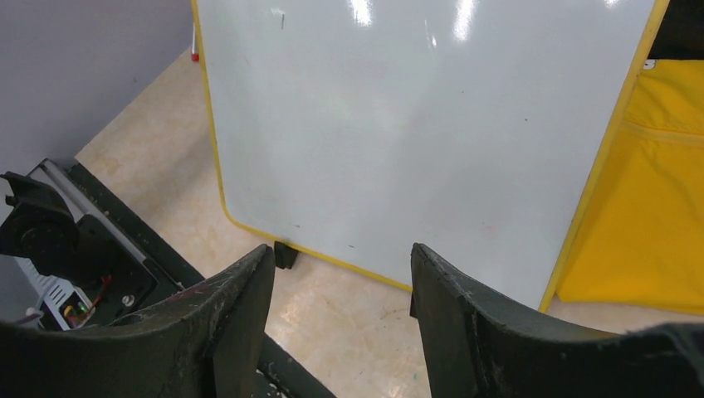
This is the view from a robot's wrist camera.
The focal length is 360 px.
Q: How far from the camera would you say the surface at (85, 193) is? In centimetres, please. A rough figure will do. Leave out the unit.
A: 58
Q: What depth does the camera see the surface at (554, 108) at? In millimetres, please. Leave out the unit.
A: 224
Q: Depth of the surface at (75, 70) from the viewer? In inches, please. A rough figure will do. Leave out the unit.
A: 24
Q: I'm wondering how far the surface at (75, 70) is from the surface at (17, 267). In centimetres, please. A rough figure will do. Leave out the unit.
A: 34
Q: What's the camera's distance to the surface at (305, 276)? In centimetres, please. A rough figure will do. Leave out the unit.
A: 40
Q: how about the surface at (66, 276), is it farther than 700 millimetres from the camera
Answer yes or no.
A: no
